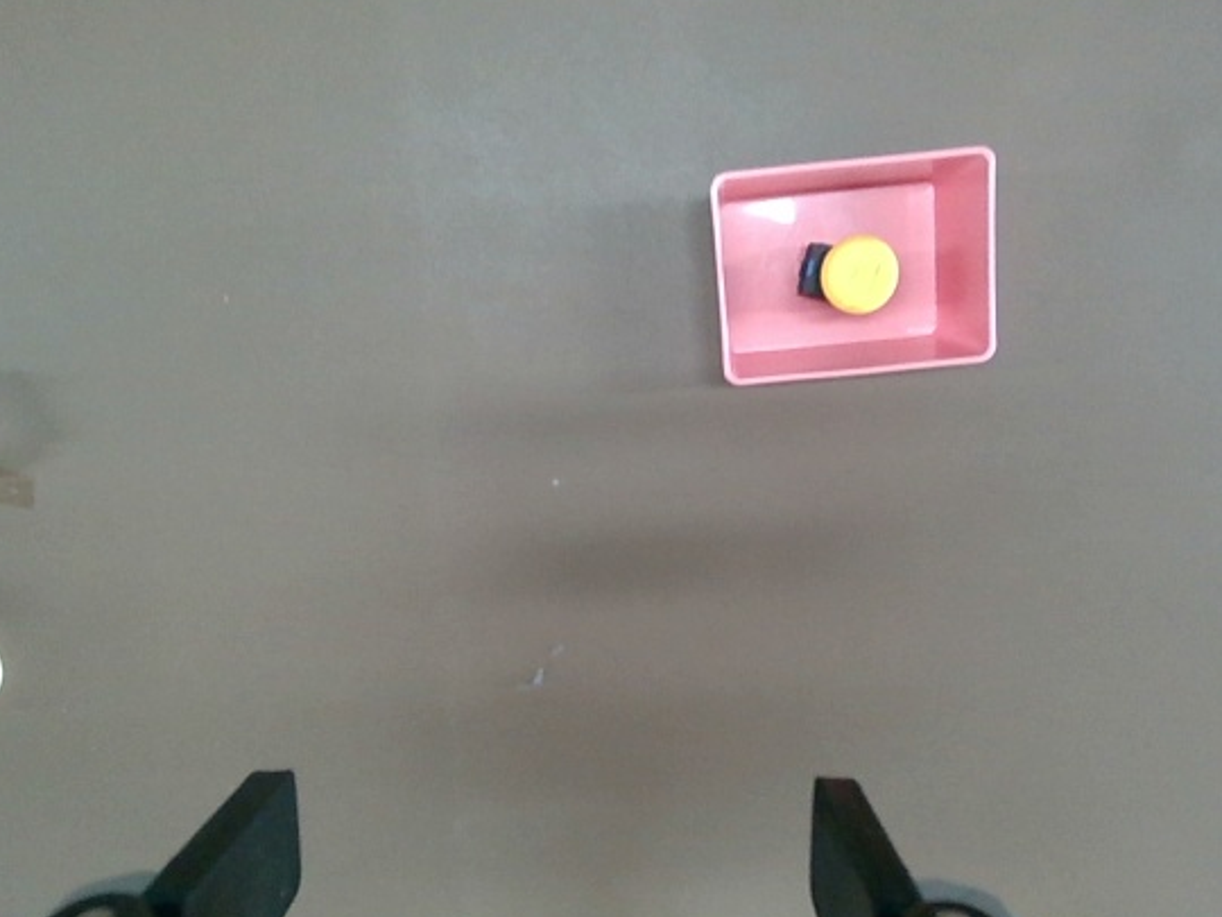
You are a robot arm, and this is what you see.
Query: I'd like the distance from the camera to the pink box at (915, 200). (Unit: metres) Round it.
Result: 0.51m
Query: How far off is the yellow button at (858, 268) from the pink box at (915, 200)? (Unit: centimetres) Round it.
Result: 10cm
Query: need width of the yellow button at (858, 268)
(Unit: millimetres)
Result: 38mm
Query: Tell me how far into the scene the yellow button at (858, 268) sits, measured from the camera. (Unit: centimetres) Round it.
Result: 44cm
